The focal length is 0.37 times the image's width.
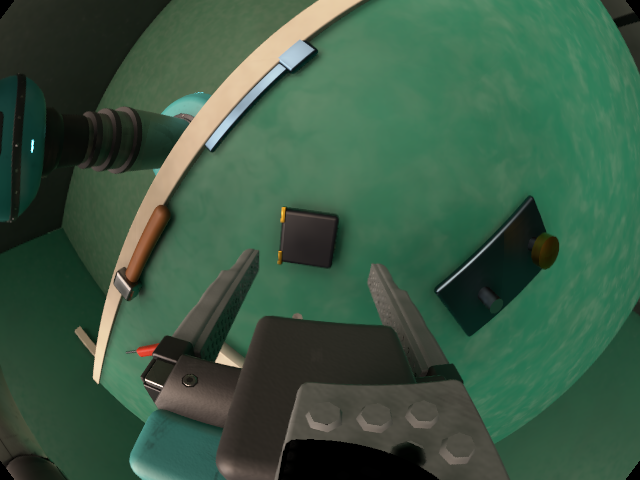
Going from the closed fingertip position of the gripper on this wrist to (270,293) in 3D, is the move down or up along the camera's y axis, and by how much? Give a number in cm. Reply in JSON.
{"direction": "down", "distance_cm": 3.8}

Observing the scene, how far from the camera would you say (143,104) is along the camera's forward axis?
0.922 meters

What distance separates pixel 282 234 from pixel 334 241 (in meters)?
0.046

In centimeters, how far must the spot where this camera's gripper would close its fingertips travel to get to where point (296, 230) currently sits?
4.8

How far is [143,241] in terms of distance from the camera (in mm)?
219

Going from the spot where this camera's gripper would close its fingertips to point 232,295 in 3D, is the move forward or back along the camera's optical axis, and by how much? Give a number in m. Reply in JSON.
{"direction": "back", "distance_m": 0.061}

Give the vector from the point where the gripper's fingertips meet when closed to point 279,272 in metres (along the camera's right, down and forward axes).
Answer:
(-0.037, 0.013, 0.067)

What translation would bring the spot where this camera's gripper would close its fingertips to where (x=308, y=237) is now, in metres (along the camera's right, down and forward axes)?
(-0.006, -0.022, 0.036)

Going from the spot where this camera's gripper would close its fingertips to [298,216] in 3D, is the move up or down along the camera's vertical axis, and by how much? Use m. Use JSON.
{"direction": "up", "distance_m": 0.040}

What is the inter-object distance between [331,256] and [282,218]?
0.179ft

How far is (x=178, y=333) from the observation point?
0.239 ft

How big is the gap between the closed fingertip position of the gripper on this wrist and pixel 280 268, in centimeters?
7.5

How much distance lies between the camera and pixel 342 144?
0.193 meters

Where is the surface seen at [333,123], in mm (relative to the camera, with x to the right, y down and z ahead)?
(12, -102, 188)

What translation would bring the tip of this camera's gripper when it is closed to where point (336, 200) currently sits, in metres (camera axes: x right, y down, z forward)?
(0.019, -0.055, 0.041)

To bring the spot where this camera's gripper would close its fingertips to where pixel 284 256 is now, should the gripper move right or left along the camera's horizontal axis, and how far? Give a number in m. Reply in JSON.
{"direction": "left", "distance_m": 0.029}

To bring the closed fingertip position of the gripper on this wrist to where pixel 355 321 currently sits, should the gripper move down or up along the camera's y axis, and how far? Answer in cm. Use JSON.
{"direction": "down", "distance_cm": 7.0}

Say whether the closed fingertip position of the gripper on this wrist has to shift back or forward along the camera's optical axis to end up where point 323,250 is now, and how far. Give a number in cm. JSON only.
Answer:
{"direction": "forward", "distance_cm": 3.9}

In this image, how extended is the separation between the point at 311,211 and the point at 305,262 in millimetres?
46

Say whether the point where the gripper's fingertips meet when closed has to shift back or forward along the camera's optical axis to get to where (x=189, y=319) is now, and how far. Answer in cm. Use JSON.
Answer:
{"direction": "back", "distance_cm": 8.6}
